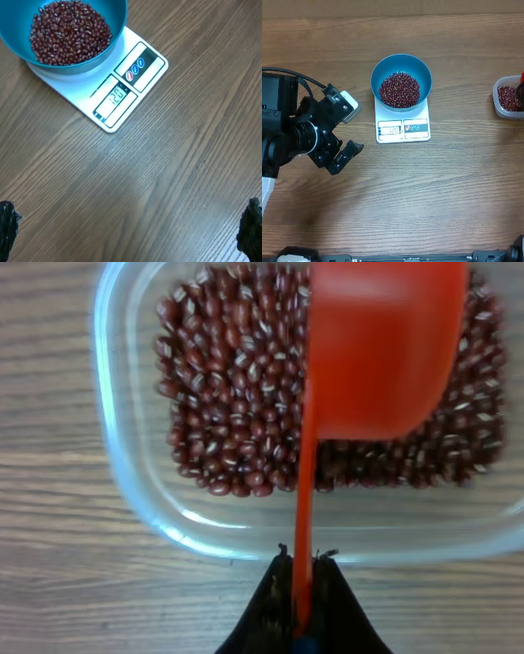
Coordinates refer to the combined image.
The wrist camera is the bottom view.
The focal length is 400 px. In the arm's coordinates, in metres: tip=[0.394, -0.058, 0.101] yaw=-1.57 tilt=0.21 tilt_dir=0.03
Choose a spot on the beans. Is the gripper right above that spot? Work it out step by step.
Beans: pixel (231, 384)
Spot straight below the gripper: (314, 478)
Offset right in the picture ≈ -0.032 m
Offset up in the picture ≈ 0.039 m
Picture right, in the arm's axes = (cos(yaw), sin(yaw)) = (cos(-1.57), sin(-1.57)) = (0.001, -1.000)
Picture up, in the arm's axes = (-sin(yaw), cos(yaw)) = (1.000, 0.001)
Move = offset right × picture right + offset up × picture up = -0.032 × (0.001, -1.000) + 0.039 × (1.000, 0.001) = (0.039, 0.032) m
Goal = tip + move = (0.394, -0.058) + (0.039, 0.032) = (0.433, -0.026) m
Distance to move = √(0.039² + 0.032²) = 0.050 m
Lined up (within 0.02 m)? 0.050 ≥ 0.02, so no
